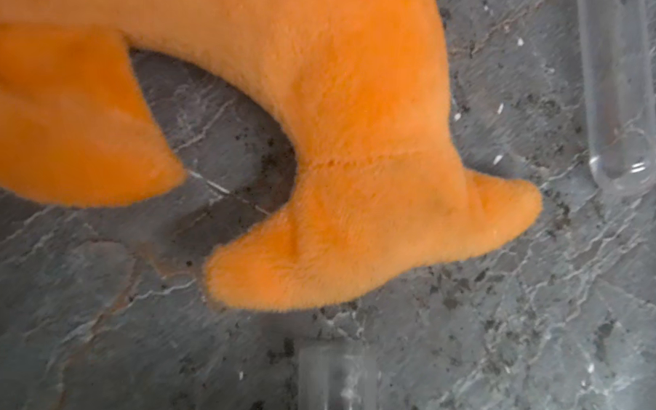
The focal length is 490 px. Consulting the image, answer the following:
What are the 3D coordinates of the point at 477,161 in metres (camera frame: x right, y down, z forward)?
(0.035, -0.010, 0.113)

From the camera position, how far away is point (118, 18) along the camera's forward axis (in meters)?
0.081

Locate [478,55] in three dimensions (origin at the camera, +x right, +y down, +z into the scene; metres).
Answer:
(0.037, -0.034, 0.118)

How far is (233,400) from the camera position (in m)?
0.102

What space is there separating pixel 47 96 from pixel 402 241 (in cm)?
6.6

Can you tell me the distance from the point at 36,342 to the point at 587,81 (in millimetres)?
136

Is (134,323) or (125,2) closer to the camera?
(125,2)

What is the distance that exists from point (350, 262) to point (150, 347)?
0.154 feet

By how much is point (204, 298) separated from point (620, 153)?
102 mm

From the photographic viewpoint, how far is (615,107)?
11.8 centimetres

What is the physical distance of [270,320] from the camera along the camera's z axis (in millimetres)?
105

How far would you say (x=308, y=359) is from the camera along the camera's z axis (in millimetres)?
104

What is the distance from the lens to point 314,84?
87 millimetres

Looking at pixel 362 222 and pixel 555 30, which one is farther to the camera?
pixel 555 30

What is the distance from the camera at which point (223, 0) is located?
0.260ft

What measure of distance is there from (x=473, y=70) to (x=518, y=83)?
1.2cm

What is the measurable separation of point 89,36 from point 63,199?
2.7 cm

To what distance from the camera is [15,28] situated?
78 millimetres

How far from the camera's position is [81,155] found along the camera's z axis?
86mm

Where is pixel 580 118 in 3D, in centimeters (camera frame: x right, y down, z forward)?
(6.1, -2.0, 11.7)
